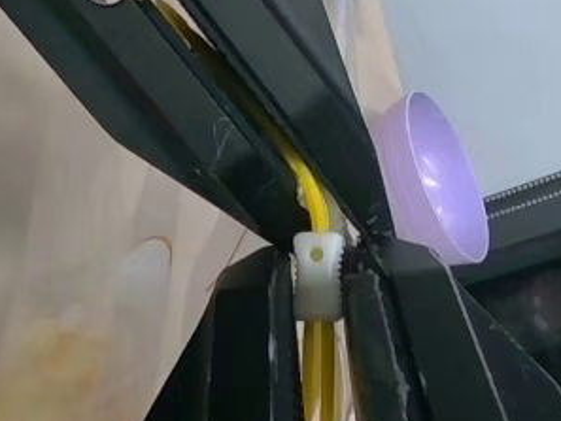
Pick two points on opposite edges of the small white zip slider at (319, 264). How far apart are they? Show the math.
Actual span: about 1.0 cm
Edges: (319, 233), (319, 319)
Span in the image = 319 - 233 = 86 px
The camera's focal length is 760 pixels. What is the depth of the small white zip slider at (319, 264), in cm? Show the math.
Depth = focal length * actual span / span in the image = 760 * 1.0 / 86 = 8.8 cm
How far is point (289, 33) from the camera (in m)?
0.099
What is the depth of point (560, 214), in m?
0.667
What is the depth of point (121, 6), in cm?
10.1
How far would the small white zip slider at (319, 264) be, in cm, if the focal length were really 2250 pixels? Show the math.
Depth = focal length * actual span / span in the image = 2250 * 1.0 / 86 = 26.2 cm
